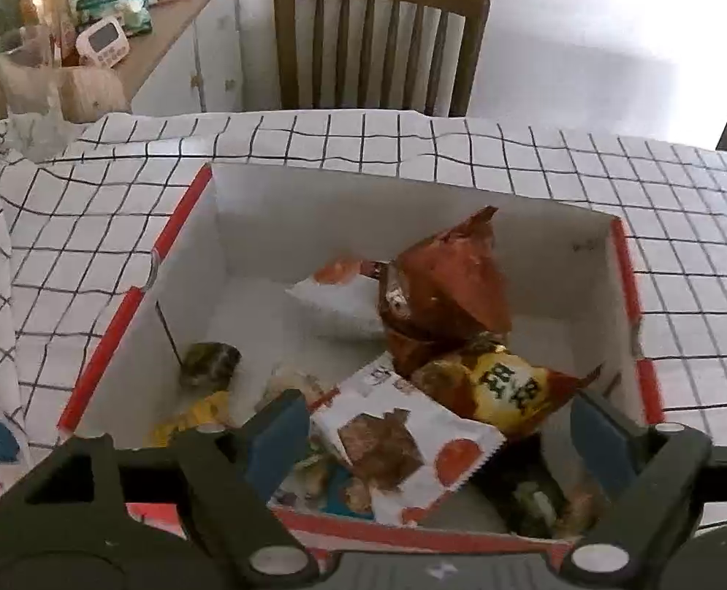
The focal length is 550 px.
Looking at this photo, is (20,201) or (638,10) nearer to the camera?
(20,201)

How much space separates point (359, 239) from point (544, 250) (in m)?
0.123

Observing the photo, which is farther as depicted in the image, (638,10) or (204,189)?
(638,10)

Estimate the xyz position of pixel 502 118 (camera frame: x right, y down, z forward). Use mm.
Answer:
(328, -426, 1239)

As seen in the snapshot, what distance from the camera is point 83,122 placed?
0.565m

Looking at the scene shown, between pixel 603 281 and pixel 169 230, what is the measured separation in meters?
0.267

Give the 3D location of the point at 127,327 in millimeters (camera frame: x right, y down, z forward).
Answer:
(-121, 17, 261)

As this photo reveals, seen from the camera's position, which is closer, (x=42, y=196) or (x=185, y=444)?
(x=185, y=444)

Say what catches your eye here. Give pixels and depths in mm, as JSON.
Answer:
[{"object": "yellow pack", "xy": [505, 380], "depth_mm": 278}, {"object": "white pack", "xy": [402, 439], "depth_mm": 253}, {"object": "brown bag", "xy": [446, 285], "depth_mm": 284}, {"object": "box", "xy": [620, 264], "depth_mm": 294}, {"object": "chair", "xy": [381, 37], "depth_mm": 1056}]

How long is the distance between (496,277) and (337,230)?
120mm

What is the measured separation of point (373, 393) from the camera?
28.2cm

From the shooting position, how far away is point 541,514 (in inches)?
10.34

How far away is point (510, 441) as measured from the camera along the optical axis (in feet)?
0.925

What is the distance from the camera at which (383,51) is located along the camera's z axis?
1077 millimetres

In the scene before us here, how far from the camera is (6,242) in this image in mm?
429

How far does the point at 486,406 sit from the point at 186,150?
400 millimetres

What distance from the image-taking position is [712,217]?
48.5cm

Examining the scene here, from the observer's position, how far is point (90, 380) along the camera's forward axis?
0.234 meters
